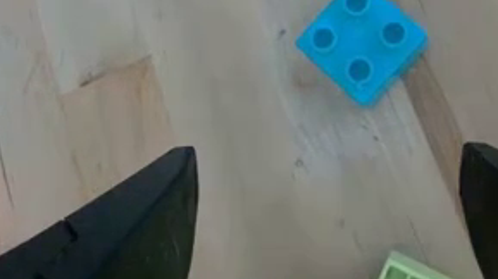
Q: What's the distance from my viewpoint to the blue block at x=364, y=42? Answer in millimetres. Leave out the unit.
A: 184
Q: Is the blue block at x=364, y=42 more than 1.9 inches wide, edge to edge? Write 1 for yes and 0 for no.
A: 0
